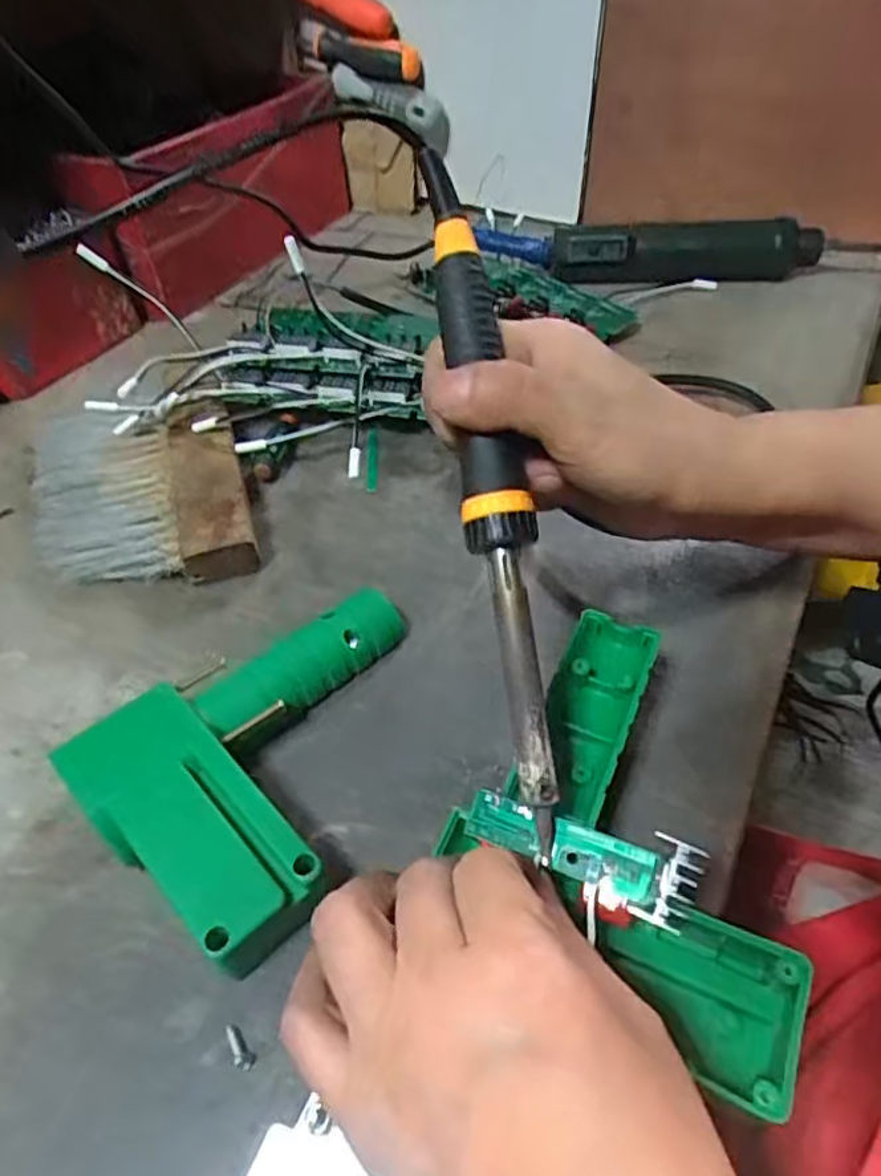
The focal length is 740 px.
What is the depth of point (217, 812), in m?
0.28
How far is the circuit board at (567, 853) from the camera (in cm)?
24.5
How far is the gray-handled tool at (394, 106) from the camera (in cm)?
62.5
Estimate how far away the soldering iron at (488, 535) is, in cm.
25.0
